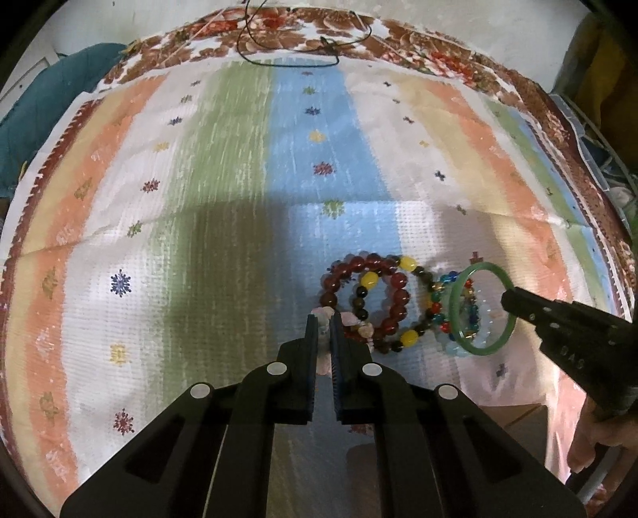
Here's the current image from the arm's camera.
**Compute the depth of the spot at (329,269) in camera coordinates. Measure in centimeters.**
19.6 centimeters

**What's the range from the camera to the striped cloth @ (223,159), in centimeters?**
22.9 centimeters

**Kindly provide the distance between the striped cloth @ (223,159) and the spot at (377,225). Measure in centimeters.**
17.3 centimeters

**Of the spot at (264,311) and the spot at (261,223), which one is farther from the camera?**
the spot at (261,223)

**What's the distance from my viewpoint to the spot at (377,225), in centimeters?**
21.5 centimeters

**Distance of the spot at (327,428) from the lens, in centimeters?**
14.4 centimeters

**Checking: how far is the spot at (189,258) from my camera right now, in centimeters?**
18.0 centimeters

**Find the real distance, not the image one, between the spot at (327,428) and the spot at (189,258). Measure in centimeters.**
16.9 centimeters

